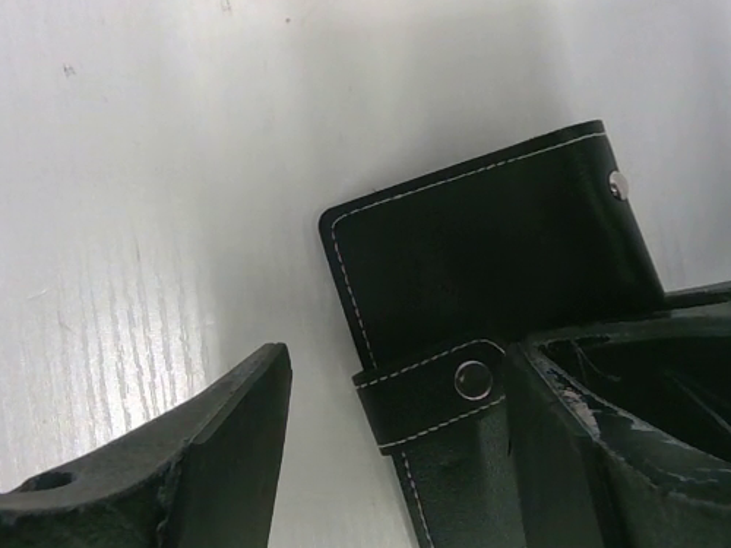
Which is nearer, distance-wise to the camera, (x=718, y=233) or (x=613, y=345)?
(x=613, y=345)

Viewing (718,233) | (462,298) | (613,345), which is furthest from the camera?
(718,233)

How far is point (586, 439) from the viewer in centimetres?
8.6

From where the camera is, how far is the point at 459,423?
156 millimetres

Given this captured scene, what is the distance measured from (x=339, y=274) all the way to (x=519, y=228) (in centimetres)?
4.7

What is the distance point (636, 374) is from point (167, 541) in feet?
0.331

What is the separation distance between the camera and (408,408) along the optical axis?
15.7 cm

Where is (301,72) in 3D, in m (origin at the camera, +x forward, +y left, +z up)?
(0.172, 0.017, 0.054)

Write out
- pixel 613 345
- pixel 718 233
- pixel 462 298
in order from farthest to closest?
1. pixel 718 233
2. pixel 462 298
3. pixel 613 345

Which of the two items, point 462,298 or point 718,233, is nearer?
point 462,298

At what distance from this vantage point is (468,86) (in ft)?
0.579

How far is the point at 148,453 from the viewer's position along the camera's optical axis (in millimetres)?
86

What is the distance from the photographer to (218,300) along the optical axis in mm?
168

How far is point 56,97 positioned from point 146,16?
0.031m

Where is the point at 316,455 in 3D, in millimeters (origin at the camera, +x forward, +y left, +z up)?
(169, 13, -48)

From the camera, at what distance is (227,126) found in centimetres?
17.0

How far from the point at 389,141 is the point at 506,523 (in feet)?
0.349

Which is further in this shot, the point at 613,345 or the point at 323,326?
the point at 323,326

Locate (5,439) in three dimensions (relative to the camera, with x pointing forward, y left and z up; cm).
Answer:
(16.2, 8.9, -4.1)

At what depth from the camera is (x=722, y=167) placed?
0.184 meters

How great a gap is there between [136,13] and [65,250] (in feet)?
0.210

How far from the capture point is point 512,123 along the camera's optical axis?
178mm

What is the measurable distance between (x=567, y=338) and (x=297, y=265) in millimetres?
72
